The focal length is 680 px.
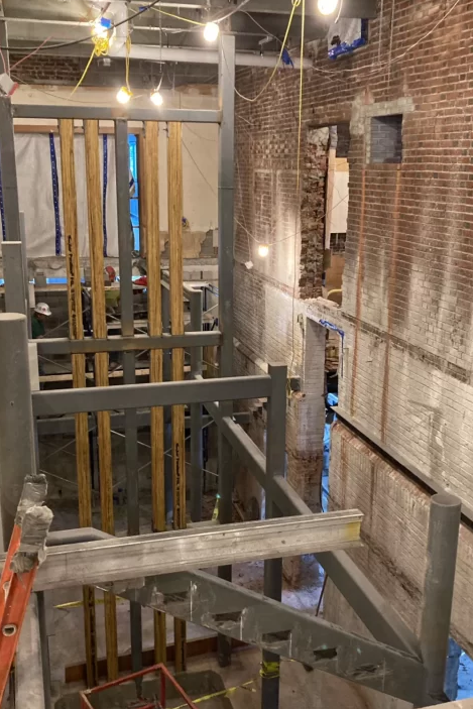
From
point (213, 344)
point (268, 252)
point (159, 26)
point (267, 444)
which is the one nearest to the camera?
point (267, 444)

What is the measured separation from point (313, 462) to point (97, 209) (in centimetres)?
480

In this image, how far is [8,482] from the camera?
2.40 m

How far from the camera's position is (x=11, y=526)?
2431 millimetres

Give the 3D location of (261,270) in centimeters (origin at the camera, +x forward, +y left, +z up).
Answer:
(1009, -37, 124)

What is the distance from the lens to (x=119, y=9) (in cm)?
639

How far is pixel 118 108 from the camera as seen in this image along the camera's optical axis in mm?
5071

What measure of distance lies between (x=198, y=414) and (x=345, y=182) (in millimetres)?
7697

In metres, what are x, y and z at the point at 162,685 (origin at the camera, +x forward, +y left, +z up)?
(5.28, 0.58, -2.62)

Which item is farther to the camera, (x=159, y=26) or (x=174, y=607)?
(x=159, y=26)

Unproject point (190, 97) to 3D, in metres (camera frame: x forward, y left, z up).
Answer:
(11.40, 0.78, 4.29)

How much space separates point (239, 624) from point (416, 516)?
3.40 metres

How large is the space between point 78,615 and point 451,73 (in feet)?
22.5

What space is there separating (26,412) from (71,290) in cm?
328

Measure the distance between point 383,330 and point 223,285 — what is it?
180 cm

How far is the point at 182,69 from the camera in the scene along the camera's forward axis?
1060 centimetres

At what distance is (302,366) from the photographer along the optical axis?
861cm

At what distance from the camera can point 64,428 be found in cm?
803

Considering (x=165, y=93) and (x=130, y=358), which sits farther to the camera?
(x=165, y=93)

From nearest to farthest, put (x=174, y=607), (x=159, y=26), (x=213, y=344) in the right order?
(x=174, y=607), (x=213, y=344), (x=159, y=26)

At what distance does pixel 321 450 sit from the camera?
8859 millimetres

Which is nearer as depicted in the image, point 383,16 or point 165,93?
point 383,16

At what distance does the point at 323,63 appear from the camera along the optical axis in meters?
7.54
